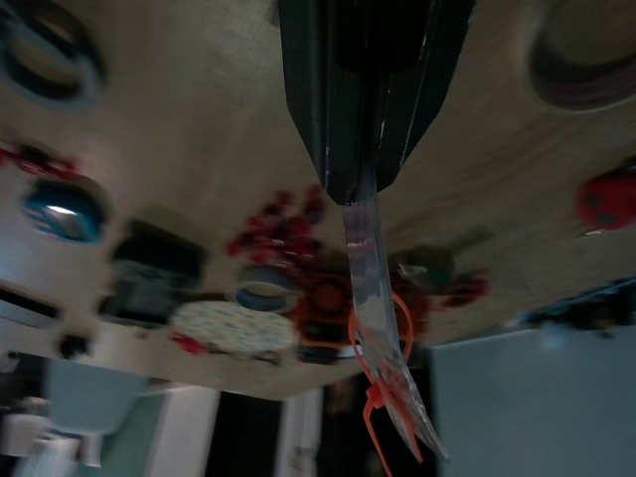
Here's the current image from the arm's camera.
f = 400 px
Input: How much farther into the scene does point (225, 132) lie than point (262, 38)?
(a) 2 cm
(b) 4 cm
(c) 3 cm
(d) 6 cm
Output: (d)
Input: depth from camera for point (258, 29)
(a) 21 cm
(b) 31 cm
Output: (a)
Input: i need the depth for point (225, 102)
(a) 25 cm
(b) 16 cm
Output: (a)
